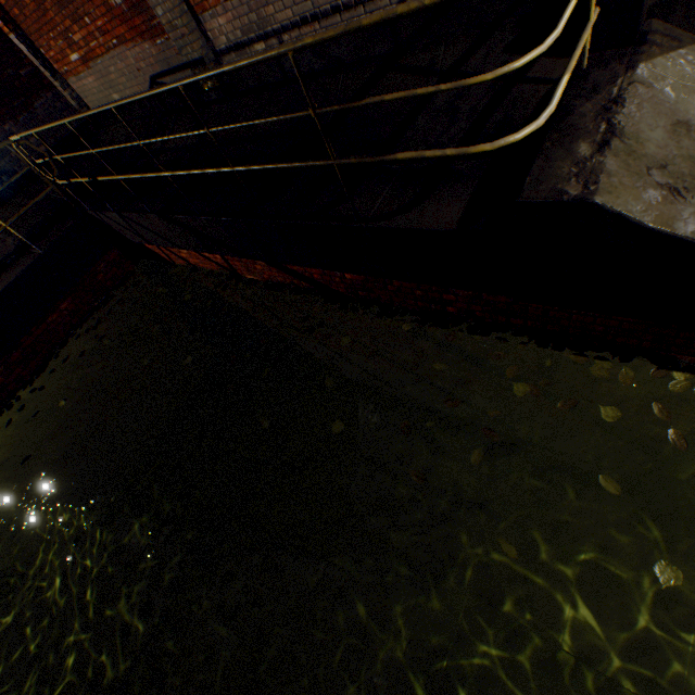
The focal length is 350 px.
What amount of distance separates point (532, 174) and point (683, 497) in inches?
196

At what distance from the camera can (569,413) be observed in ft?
13.8

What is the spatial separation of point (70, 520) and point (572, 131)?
12234 mm

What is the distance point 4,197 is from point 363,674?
1104 cm

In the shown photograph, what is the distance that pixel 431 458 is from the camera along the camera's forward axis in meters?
6.41

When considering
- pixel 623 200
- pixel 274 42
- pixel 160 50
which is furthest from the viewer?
pixel 160 50

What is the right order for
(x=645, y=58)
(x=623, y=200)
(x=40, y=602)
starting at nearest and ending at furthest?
1. (x=623, y=200)
2. (x=645, y=58)
3. (x=40, y=602)

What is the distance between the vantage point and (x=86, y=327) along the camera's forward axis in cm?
682

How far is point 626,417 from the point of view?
147 inches

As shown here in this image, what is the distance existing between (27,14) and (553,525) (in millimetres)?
12406

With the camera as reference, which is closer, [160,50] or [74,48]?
[160,50]

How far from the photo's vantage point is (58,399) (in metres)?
6.72

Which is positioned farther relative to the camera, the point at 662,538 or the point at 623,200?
the point at 662,538

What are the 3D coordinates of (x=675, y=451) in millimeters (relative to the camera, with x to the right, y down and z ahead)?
(3929, 1240, 4156)

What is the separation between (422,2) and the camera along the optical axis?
1663 millimetres

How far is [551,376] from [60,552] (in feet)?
38.2

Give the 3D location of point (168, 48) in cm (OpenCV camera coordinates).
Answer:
(-276, -461, 536)

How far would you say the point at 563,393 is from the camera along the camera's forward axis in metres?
3.93

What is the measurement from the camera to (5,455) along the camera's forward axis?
247 inches

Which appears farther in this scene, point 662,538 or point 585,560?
point 585,560

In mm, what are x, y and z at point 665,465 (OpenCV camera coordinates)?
(4160, 1543, 4551)

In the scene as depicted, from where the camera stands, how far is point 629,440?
408 cm

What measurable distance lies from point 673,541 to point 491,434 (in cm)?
402
